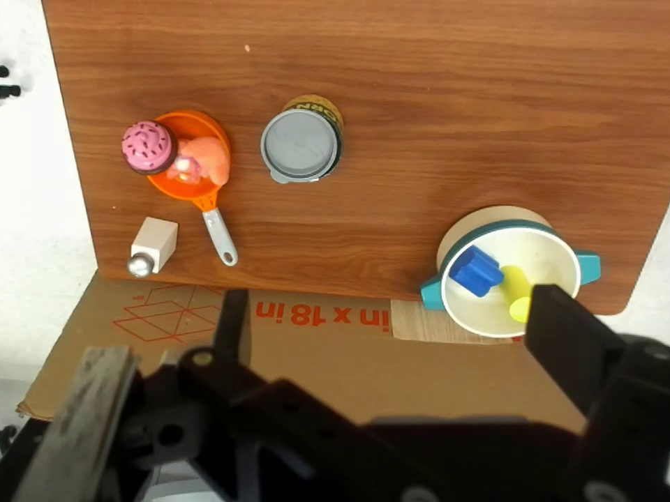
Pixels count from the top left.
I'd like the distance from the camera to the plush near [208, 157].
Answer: 0.462 m
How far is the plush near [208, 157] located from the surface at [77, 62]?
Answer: 0.157 m
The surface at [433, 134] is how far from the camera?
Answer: 0.490 m
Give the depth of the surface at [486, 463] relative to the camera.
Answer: 0.085 m
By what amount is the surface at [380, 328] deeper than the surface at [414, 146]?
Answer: 0.095 m
